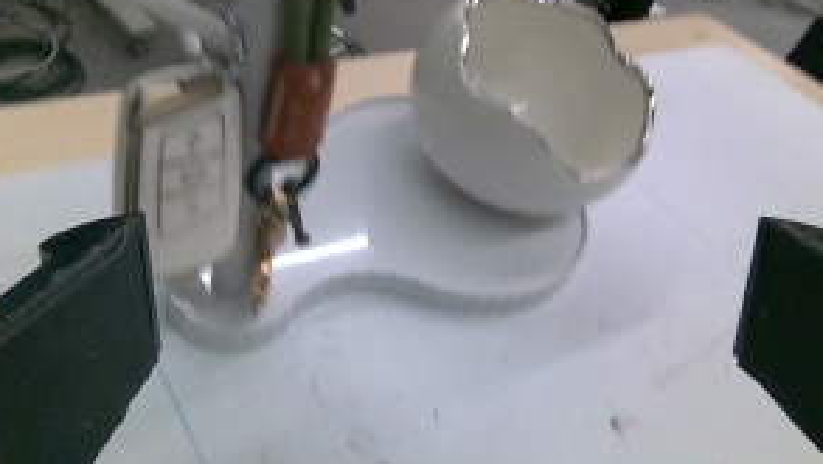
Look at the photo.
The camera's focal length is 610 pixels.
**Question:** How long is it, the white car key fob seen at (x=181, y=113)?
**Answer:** 6.6cm.

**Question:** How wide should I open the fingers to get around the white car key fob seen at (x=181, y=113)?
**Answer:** 3.8cm.

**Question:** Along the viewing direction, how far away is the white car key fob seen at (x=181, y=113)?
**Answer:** 17.7cm.

